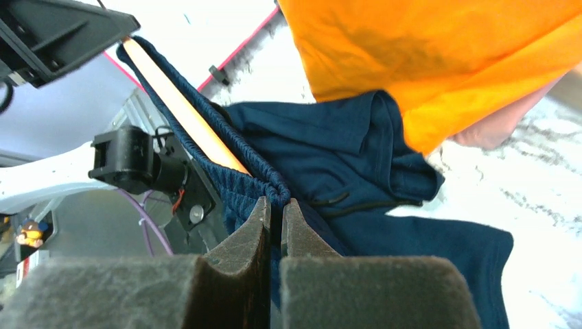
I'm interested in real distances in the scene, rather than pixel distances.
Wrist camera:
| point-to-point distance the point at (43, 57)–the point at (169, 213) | 33.1 cm. |
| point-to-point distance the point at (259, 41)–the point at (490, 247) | 45.5 cm. |
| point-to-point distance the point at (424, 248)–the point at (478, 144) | 12.7 cm. |
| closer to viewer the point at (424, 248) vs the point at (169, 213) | The point at (424, 248). |
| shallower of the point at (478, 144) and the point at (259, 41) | The point at (478, 144). |
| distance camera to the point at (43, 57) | 24.3 cm. |
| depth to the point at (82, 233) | 64.6 cm. |
